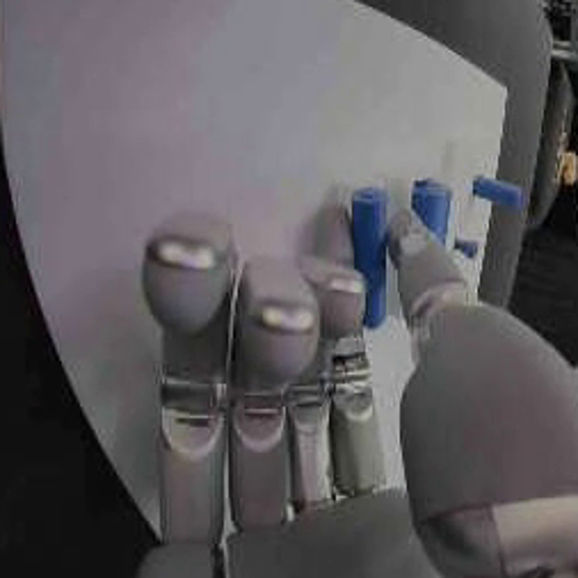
Determine whether the small upright blue peg located at x=371, y=254 is located at a distance greater than 23 centimetres from the camera.
Answer:
no
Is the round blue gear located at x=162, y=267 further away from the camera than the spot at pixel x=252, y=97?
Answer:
not in this picture
